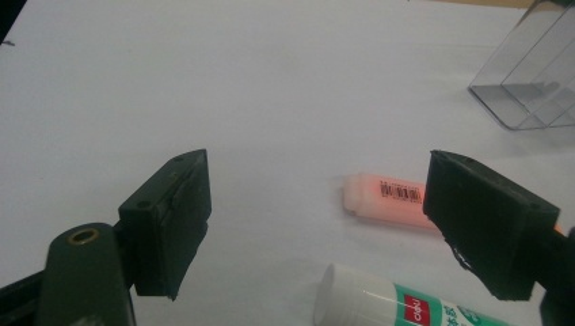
| the spot at column 82, row 171 camera depth | 154 mm |
| depth at the glue stick at column 399, row 306 | 113 mm |
| spatial distance the spot at column 294, row 239 to the glue stick at column 399, row 306 | 57 mm |
| the spot at column 442, row 304 compared to the spot at column 373, row 37, nearer | the spot at column 442, row 304 |
